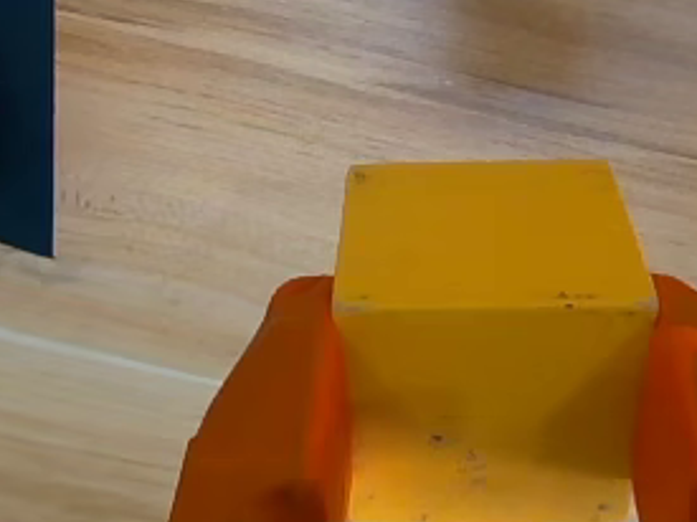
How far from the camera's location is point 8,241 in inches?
10.28

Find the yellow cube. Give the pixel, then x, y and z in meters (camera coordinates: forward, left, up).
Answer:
[485, 297], at (0.127, -0.018, -0.005)

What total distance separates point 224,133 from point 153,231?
0.035 meters

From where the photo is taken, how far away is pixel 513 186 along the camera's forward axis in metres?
0.147

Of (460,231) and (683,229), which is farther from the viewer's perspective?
(683,229)

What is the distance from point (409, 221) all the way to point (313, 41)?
8.7cm

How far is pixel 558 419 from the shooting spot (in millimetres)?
135

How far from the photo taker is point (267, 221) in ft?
0.799

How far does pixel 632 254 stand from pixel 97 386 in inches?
7.47

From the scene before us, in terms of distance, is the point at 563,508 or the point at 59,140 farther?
the point at 59,140

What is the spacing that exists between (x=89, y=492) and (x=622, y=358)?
220 millimetres

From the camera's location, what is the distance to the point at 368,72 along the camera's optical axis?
0.714 ft

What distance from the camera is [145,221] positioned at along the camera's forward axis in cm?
25.0

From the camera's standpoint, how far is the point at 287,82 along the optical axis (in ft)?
0.729

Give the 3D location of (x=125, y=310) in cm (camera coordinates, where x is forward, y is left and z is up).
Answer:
(26.7, 5.8, -1.3)

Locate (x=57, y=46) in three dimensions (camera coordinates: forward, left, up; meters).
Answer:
(0.229, 0.065, 0.048)

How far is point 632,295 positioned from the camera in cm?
12.4

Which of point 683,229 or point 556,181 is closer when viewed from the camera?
point 556,181
